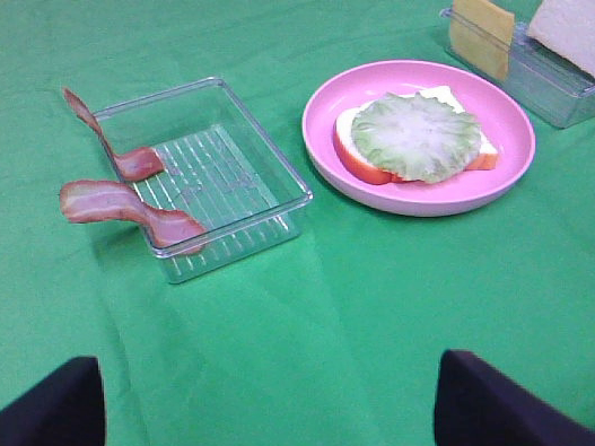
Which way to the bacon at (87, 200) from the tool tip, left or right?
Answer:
Left
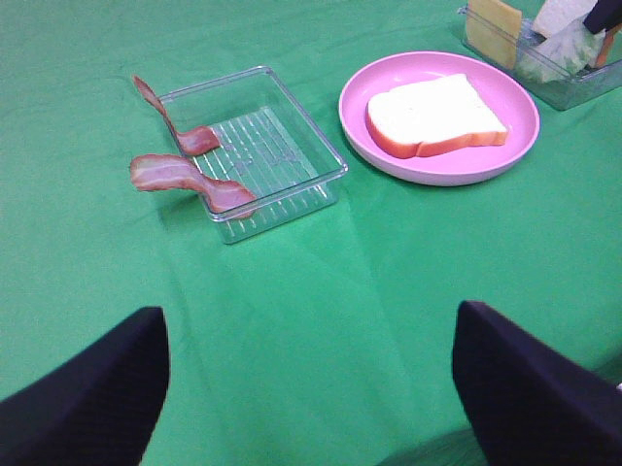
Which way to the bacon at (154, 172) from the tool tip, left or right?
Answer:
Left
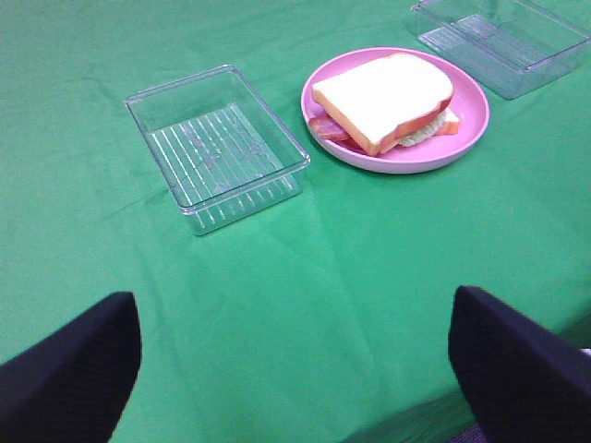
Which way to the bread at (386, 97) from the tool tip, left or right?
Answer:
Right
